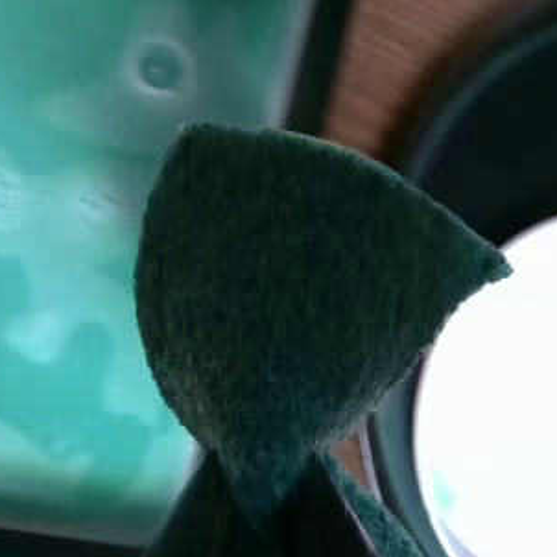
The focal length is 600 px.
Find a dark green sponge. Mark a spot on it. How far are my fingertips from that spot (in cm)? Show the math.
Where the fingertips would meet: at (255, 485), depth ≈ 9.5 cm
Dark green sponge: at (307, 272), depth ≈ 8.9 cm
Forward = object depth - fingertip depth = 8.9 - 9.5 = -0.6 cm
Right of the fingertips ≈ 0.8 cm
Down from the fingertips ≈ -3.4 cm
Distance = √(forward² + right² + down²) = √((-0.6)² + 0.8² + (-3.4)²) = 3.5 cm
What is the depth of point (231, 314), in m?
0.089
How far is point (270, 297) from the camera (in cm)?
8.9
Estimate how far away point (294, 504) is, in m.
0.076
